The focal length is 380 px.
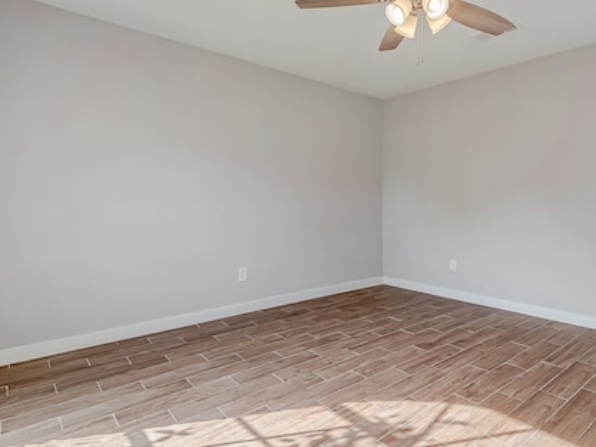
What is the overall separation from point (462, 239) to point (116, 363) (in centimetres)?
337

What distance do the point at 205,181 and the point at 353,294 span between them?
2.13m

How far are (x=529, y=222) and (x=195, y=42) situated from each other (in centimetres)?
350

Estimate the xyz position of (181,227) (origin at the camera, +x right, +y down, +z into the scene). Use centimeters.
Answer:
(-99, 2, 355)

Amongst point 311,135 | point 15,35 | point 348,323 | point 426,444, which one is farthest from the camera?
point 311,135

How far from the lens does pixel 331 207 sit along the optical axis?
453cm

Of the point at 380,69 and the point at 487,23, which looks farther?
the point at 380,69

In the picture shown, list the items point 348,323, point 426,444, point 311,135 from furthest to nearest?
point 311,135
point 348,323
point 426,444

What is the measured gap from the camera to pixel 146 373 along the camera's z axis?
271 cm

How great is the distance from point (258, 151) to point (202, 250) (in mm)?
1109

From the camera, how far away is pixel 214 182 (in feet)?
12.1

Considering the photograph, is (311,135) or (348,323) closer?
(348,323)

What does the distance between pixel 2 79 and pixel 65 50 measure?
440 mm

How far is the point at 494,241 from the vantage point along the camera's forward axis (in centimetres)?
377

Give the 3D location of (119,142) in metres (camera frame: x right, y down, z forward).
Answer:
(-1.37, -0.65, 3.22)

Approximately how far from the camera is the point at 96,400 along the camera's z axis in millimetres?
2388

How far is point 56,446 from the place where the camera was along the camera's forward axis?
198 cm

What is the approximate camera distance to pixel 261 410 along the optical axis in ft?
7.11

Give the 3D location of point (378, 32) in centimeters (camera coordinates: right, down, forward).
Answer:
(65, -153, 293)

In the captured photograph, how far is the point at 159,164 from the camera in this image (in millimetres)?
3405

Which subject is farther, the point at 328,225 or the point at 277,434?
the point at 328,225

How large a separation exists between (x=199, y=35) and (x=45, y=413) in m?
2.78

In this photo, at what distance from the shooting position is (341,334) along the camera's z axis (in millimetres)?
3241
